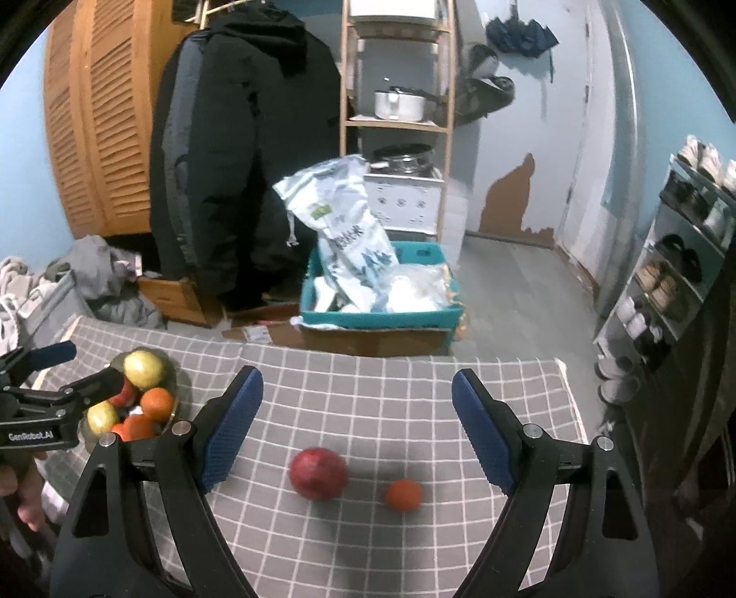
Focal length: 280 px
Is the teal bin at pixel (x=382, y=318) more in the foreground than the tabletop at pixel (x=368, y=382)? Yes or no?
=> no
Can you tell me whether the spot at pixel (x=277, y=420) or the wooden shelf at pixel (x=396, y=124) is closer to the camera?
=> spot at pixel (x=277, y=420)
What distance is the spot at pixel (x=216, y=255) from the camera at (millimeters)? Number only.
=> 630
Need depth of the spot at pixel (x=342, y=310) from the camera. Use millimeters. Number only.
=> 658
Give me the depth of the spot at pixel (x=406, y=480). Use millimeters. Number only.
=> 296
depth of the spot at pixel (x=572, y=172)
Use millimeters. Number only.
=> 1224
